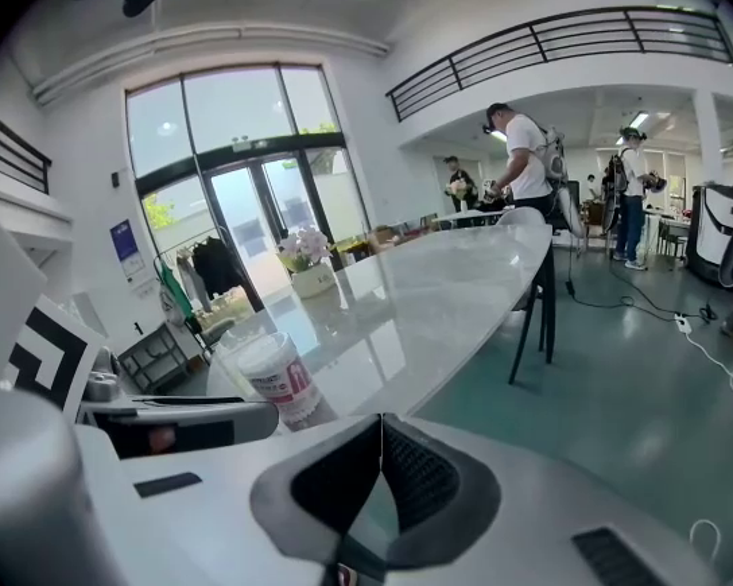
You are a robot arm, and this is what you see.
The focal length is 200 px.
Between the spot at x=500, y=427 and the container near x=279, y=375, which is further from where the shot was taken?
the spot at x=500, y=427
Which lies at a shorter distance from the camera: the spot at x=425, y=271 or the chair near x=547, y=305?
the spot at x=425, y=271
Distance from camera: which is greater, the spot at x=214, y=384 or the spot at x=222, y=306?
the spot at x=222, y=306
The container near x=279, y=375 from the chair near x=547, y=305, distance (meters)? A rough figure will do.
1.05 meters
